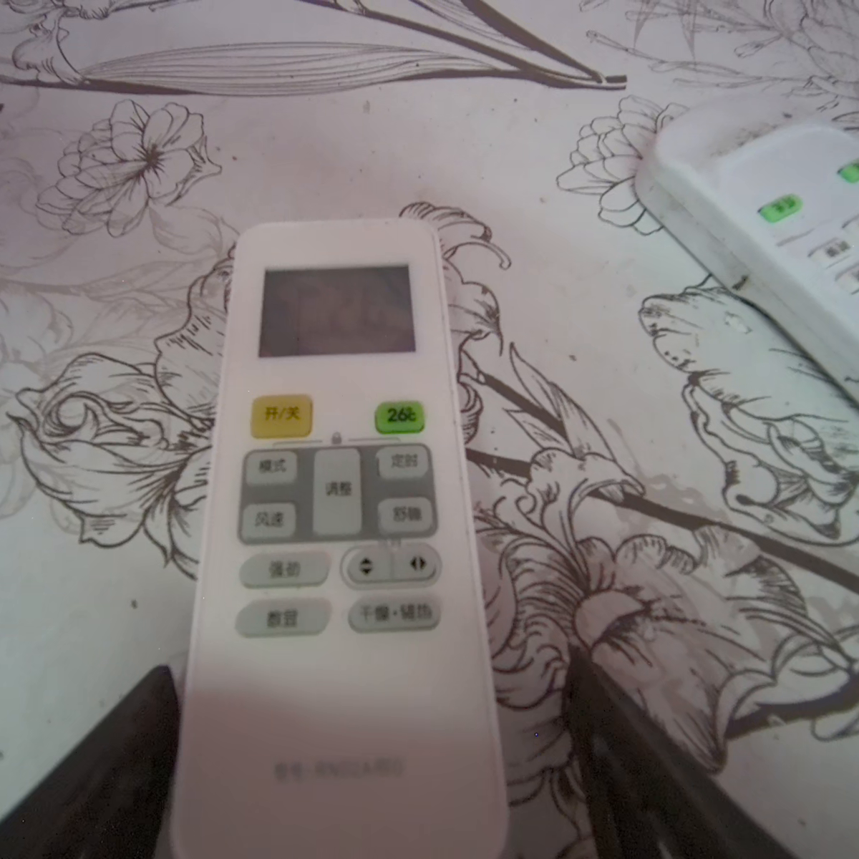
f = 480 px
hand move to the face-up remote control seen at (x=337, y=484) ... 0.6 centimetres left, 3.2 centimetres up, 2.1 centimetres forward.
